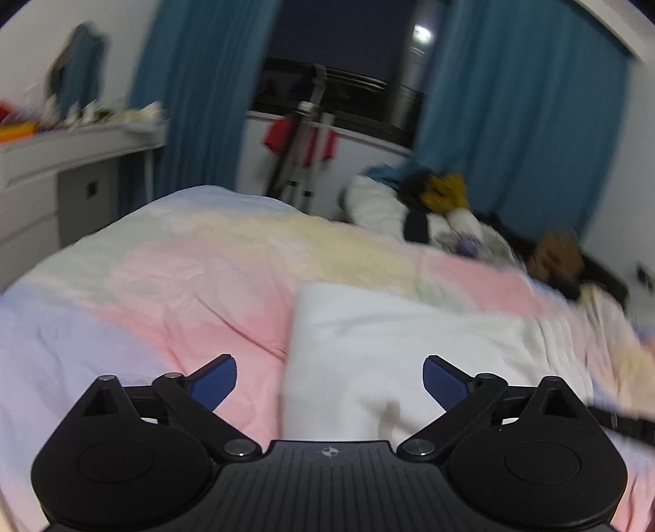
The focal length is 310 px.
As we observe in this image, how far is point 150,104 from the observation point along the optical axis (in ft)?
4.738

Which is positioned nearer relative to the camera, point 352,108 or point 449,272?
point 449,272

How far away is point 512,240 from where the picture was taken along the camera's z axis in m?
1.634

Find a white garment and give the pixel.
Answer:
[393, 340]

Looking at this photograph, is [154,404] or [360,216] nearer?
[154,404]

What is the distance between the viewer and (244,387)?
0.308 m

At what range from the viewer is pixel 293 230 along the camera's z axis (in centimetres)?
62.0

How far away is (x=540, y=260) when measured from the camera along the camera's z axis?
152.2 cm

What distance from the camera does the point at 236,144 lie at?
159.5cm

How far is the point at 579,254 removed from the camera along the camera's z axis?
1.361m

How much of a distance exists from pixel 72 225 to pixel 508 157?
2.630 meters

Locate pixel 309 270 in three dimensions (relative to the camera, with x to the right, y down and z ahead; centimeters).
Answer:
(-3.3, -2.7, 53.7)

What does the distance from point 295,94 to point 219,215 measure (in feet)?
4.900

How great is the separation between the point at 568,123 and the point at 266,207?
6.433 ft

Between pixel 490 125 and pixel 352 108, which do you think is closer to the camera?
pixel 490 125

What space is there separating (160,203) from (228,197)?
17.0cm

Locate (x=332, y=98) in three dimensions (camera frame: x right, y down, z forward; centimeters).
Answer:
(1.6, -85.4, 121.3)

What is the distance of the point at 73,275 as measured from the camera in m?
0.320

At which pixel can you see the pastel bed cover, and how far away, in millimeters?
(184, 295), 374 millimeters
